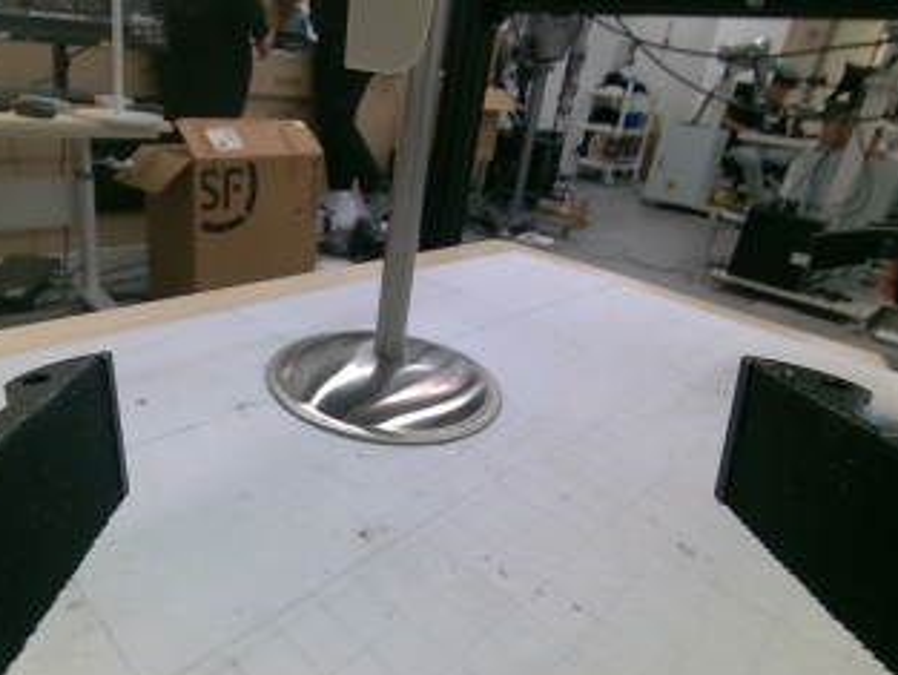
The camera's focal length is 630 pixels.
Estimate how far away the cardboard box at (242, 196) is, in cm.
208.7
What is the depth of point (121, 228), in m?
2.685
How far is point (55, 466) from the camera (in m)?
0.073
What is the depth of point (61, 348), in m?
0.397
